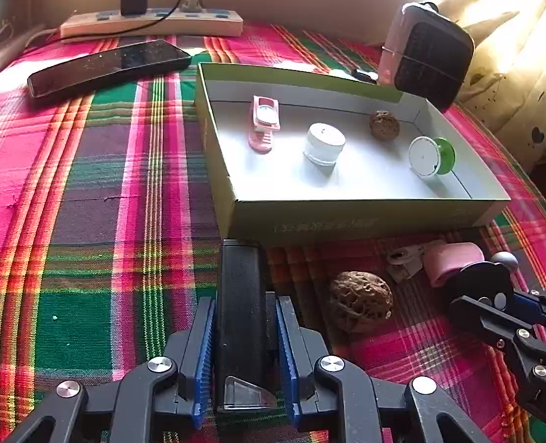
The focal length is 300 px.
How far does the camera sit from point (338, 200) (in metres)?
0.135

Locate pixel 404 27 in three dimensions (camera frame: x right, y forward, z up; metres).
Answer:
(0.157, 0.276, 0.222)

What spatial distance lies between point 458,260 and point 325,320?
9.2 centimetres

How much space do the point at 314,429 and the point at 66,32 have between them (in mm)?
468

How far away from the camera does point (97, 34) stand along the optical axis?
298mm

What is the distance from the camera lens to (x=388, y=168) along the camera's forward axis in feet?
0.764

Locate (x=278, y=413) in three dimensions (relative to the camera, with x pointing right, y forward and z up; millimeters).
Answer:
(4, 106, -78)

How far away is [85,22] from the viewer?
0.283 meters

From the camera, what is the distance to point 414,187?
8.95 inches

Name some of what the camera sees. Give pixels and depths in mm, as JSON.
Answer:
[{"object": "pink clip", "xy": [264, 125], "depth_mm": 190}, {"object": "phone", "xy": [110, 66], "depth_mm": 227}, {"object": "shallow box", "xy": [342, 221], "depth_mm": 151}]

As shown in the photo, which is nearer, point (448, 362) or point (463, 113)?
point (448, 362)

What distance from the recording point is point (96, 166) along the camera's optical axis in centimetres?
16.3

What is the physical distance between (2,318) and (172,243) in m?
0.096

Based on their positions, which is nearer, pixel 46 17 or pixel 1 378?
pixel 1 378

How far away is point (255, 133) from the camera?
0.198 m

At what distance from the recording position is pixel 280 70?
0.738 ft

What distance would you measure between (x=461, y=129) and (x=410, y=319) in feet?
1.160

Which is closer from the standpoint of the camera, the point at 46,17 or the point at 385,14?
the point at 46,17
